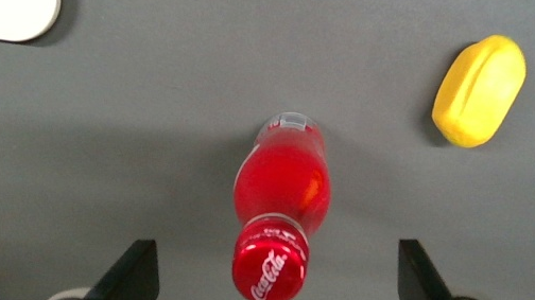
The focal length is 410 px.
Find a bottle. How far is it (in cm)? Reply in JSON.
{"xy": [283, 189], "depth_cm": 18.3}
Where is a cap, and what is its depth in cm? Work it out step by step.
Pixel: (271, 247)
Endpoints: (235, 254), (306, 265)
Size in the image = sqrt((306 - 235)^2 + (265 - 254)^2) = 72 px
Physical size: about 2.6 cm
Depth = focal length * physical size / size in the image = 410 * 2.6 / 72 = 14.8 cm
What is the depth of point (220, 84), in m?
0.317
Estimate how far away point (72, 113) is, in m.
0.321
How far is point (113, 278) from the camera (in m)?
0.114
